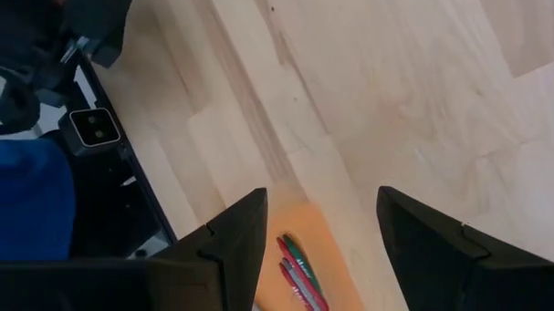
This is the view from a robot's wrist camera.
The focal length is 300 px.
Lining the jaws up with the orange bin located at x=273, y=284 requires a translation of 33 millimeters to the left and 191 millimeters down.
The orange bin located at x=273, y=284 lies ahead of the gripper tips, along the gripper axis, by 148 millimeters.
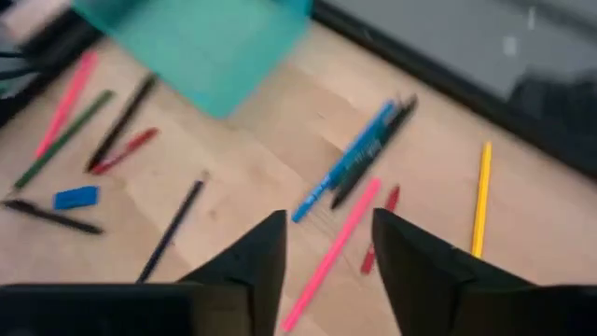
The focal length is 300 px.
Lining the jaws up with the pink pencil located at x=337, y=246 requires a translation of 24 millimeters to the right and 111 millimeters down.
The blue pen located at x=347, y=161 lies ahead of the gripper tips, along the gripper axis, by 191 millimeters.
